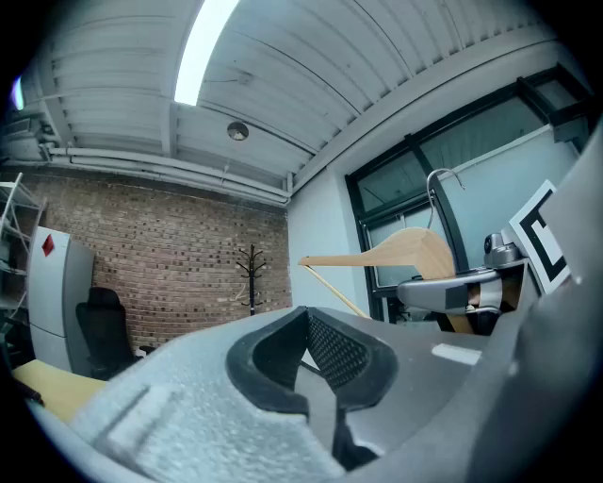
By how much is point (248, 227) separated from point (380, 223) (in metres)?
1.68

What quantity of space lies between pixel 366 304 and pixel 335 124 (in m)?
1.97

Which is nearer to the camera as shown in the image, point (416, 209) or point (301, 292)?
point (416, 209)

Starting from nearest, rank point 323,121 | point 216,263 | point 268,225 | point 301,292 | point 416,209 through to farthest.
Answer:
point 416,209 < point 323,121 < point 216,263 < point 301,292 < point 268,225

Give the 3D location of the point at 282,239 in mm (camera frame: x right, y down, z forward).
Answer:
(-325, -17, 2203)

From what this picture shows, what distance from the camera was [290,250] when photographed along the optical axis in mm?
2185

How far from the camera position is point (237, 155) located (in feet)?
5.30

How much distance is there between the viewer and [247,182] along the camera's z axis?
1.64 m

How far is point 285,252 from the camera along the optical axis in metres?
2.17

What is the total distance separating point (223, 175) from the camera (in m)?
1.47

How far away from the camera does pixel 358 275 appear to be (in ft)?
4.40

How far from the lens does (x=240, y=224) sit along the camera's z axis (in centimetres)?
187.1

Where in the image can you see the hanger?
[406,252]

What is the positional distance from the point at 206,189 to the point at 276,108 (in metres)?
1.36

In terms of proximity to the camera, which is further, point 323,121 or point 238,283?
point 238,283

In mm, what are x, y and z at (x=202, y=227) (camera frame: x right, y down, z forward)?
(-1251, -154, 1548)

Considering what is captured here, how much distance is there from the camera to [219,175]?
1451 millimetres

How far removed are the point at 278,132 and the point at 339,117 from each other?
70.2cm

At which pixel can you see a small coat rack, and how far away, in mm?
(252, 274), 1572 mm
